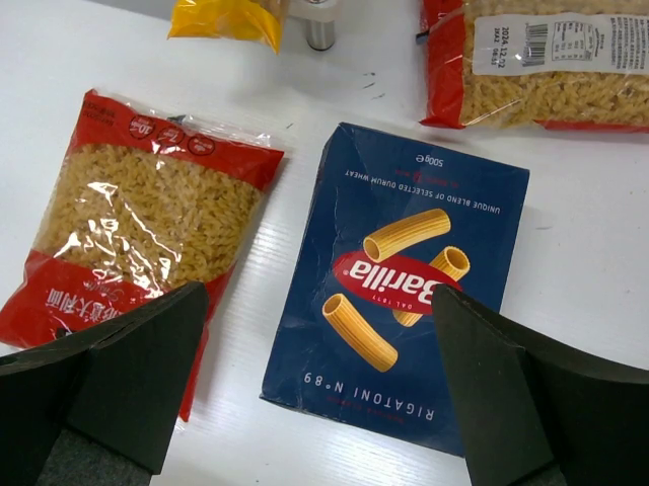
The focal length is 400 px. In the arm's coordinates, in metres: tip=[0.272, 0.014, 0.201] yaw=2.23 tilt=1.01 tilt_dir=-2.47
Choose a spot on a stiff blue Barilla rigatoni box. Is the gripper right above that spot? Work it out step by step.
Stiff blue Barilla rigatoni box: pixel (401, 289)
Going straight down, the gripper lands at: (329, 293)
Gap right in the picture ≈ 0.048 m
Gap up in the picture ≈ 0.003 m
Picture right, in the arm's axes = (cos(yaw), sin(yaw)) = (cos(2.23), sin(2.23)) = (-0.612, 0.790)
Picture up, in the arm's axes = (-sin(yaw), cos(yaw)) = (-0.790, -0.612)
Move = gap right × picture right + gap up × picture up = 0.048 × (-0.612, 0.790) + 0.003 × (-0.790, -0.612) = (-0.032, 0.036) m
Goal = tip + move = (0.272, 0.014) + (-0.032, 0.036) = (0.240, 0.050) m
Length of the move = √((-0.032)² + 0.036²) = 0.048 m
Lined up (within 0.02 m)? 0.048 ≥ 0.02, so no
